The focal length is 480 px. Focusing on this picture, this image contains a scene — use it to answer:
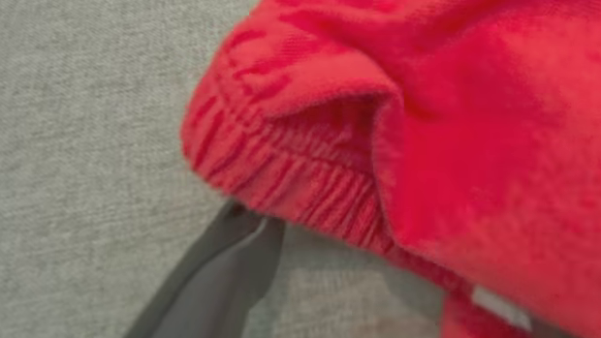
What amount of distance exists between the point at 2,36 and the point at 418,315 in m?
0.141

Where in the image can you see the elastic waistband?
(296, 176)

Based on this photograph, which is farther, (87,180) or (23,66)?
(23,66)

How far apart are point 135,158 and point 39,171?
23 millimetres

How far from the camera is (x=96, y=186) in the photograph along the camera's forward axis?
118 mm

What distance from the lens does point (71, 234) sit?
0.371ft

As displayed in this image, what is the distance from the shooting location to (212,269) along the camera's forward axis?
0.077m

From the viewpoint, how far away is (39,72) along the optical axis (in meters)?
0.139

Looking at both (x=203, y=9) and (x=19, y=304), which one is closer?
(x=19, y=304)

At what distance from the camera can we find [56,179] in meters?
0.121

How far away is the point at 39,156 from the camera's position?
125 millimetres

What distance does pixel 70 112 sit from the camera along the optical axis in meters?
0.130

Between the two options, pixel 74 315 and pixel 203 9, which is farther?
pixel 203 9

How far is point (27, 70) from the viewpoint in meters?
0.140

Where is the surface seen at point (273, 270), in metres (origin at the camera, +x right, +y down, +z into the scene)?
(-0.005, 0.019, 0.092)

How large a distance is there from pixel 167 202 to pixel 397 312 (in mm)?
56

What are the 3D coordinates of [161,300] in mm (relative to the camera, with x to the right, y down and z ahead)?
(-19, 19, 73)

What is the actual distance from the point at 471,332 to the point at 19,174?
109 mm
